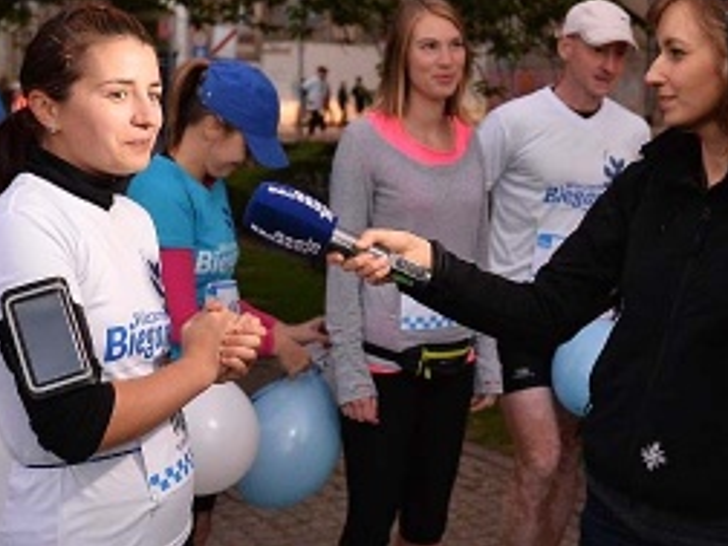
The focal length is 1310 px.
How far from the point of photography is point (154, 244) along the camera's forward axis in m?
2.75

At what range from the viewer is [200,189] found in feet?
12.3

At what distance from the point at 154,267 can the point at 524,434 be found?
214 centimetres

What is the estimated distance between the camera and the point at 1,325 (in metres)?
2.32

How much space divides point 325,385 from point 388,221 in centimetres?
55

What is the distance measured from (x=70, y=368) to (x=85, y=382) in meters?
0.04

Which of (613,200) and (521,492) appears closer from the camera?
(613,200)

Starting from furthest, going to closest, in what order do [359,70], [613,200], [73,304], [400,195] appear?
[359,70], [400,195], [613,200], [73,304]

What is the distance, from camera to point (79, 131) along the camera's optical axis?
100 inches

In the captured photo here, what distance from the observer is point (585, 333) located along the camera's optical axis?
4366mm

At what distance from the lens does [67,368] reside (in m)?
2.26

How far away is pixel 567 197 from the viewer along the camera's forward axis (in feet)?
15.2

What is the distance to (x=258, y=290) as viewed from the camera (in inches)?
486

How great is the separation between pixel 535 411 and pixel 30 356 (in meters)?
2.55

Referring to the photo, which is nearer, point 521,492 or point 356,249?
point 356,249

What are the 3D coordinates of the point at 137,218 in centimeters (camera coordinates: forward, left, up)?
(269, 45, 11)

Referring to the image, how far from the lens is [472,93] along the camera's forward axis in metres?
4.78

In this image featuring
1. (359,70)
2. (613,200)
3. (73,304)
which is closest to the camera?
(73,304)

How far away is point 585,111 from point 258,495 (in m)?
1.83

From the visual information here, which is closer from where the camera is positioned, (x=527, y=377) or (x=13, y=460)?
(x=13, y=460)

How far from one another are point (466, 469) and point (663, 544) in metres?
4.42

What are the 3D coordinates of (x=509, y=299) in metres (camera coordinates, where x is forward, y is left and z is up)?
(2.74, -0.31, -0.05)

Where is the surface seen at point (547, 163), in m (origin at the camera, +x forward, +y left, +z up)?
(4.63, -0.65, 0.39)
